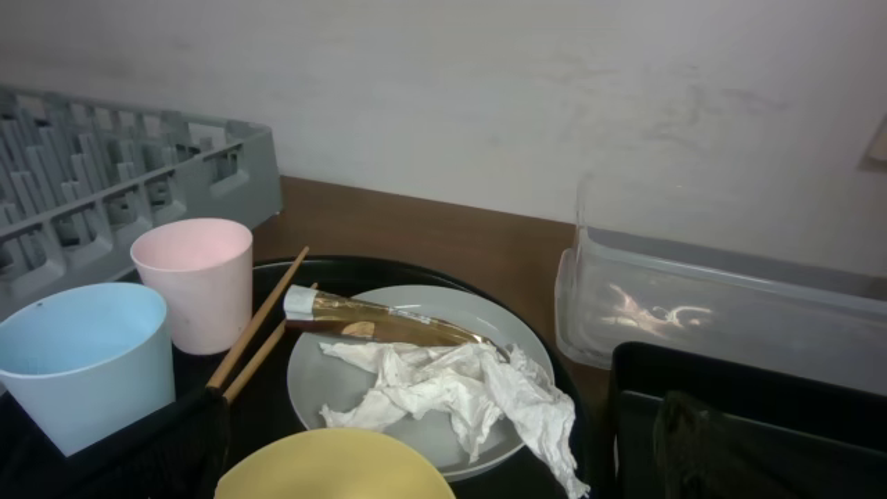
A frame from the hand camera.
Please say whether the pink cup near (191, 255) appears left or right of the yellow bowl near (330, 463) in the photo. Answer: Left.
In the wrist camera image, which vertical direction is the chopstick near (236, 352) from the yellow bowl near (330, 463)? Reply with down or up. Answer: Up.
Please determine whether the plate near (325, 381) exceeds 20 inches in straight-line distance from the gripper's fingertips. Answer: No.
